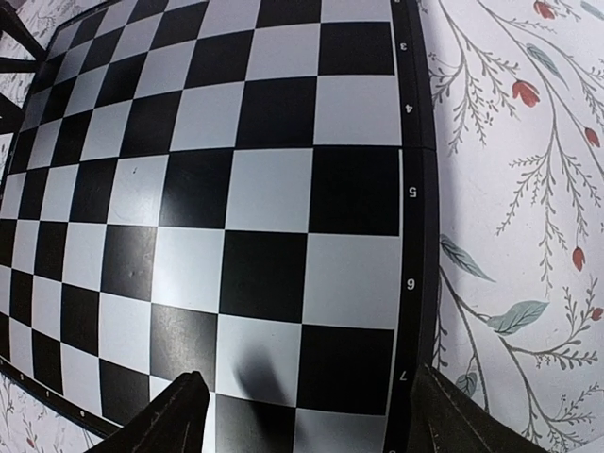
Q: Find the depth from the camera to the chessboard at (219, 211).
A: 11.9 centimetres
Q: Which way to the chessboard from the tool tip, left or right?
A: left
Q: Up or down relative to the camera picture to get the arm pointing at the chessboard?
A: up
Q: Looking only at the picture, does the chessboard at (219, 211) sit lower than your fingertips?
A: no
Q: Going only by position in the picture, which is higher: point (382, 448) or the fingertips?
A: the fingertips
